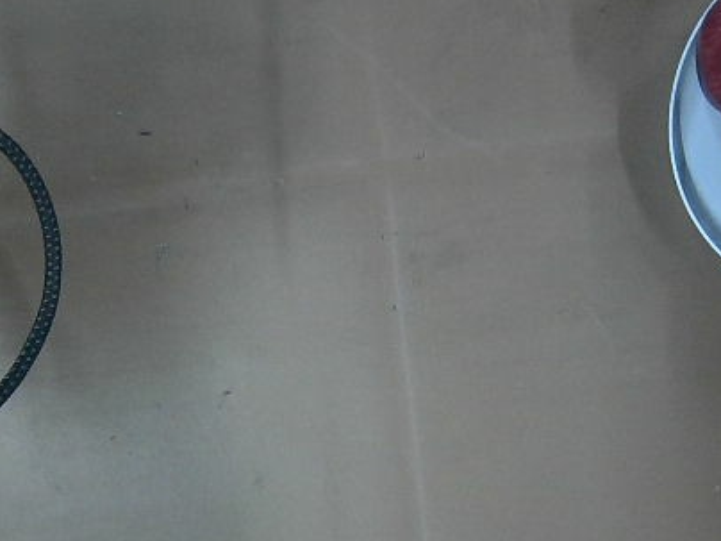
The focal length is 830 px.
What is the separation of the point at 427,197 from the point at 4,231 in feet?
0.71

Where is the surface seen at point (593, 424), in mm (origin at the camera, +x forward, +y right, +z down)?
(441, 125, 83)

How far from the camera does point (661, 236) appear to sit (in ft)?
1.41

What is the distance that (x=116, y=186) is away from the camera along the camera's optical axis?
42.7cm

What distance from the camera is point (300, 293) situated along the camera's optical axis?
17.04 inches

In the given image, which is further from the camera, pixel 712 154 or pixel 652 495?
pixel 652 495

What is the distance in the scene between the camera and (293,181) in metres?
0.43

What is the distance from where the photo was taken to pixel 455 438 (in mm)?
441

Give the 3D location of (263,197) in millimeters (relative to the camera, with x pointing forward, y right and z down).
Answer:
(428, -50, -37)

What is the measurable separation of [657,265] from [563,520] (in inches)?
5.79

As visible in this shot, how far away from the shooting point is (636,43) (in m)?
0.42

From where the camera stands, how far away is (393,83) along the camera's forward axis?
1.386 ft

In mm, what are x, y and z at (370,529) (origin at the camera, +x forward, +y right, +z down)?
(446, 5, 141)

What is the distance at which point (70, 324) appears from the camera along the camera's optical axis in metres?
0.43

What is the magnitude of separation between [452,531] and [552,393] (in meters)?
0.09

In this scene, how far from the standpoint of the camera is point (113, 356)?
43.5 centimetres

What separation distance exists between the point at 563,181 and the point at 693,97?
7.4 centimetres

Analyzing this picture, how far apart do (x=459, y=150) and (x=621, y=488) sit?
20.3 centimetres

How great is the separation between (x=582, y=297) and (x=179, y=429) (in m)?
0.23
